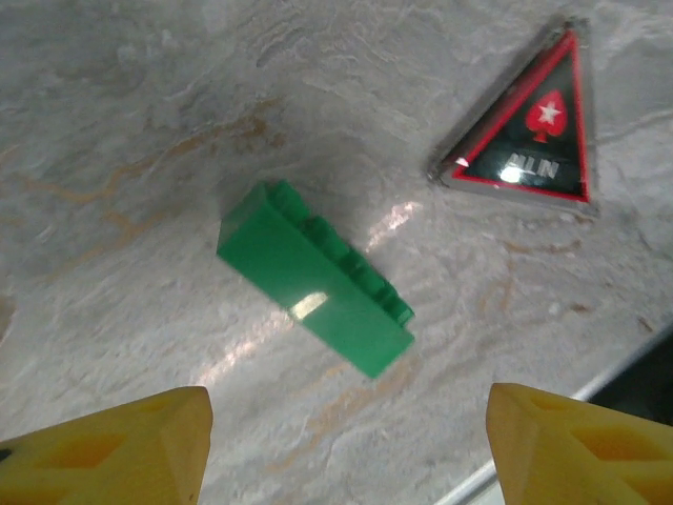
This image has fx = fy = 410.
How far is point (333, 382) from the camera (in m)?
0.165
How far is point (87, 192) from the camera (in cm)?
12.2
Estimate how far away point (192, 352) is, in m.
0.148
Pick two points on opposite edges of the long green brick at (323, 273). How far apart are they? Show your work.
Actual span ≈ 2.6 cm
Edges: (288, 311), (350, 247)
Span in the image = sqrt((350 - 288)^2 + (311 - 247)^2) = 89 px
